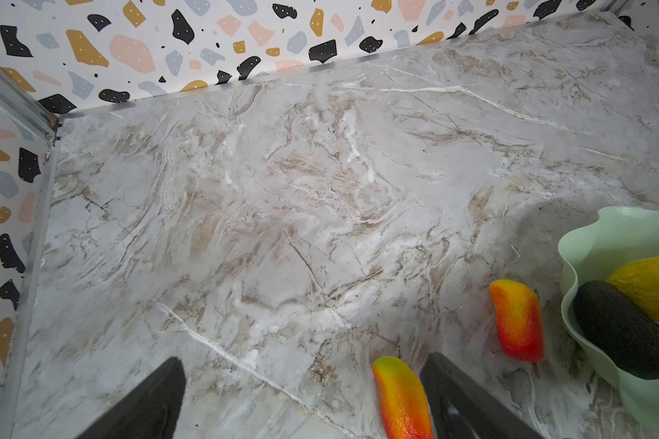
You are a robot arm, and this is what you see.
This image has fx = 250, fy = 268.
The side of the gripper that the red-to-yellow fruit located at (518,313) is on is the right.
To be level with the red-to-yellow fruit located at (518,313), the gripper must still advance 13.0 cm.
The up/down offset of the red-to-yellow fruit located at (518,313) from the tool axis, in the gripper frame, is 10.3 cm down.
